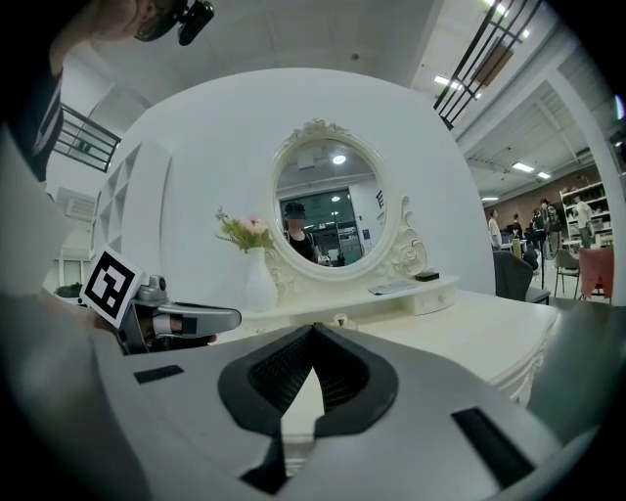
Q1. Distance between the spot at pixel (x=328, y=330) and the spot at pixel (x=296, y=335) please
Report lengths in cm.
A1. I'd say 2.2 centimetres.

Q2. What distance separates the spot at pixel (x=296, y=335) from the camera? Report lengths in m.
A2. Roughly 0.087 metres from the viewpoint.

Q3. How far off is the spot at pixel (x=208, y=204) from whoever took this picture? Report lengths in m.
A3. That's 0.617 metres.

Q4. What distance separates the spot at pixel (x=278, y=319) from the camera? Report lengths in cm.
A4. Estimated at 40.1 centimetres.

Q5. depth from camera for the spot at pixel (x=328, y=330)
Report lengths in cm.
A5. That's 9.4 centimetres.

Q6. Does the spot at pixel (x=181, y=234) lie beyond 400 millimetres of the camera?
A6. yes

